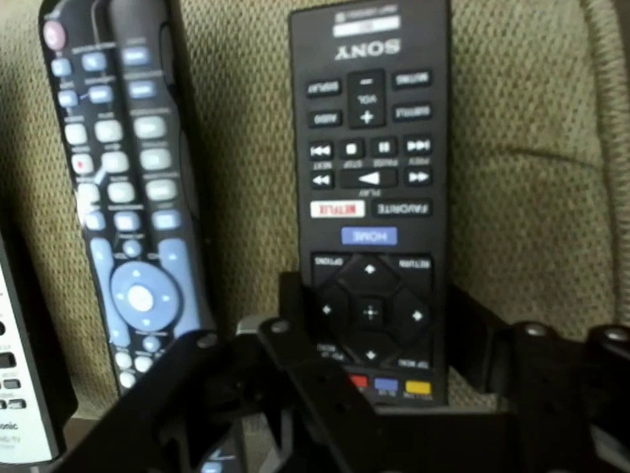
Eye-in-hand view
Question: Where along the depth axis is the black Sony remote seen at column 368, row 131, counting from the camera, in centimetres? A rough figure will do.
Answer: Looks like 14 cm.

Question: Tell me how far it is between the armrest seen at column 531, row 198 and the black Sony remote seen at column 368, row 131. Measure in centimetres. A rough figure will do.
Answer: Estimated: 5 cm.

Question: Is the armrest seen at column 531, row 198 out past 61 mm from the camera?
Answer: yes

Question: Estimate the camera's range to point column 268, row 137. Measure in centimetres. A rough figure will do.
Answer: It's 17 cm away.

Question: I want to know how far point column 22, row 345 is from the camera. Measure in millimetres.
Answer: It's 191 mm away.

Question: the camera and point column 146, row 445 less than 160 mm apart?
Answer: yes

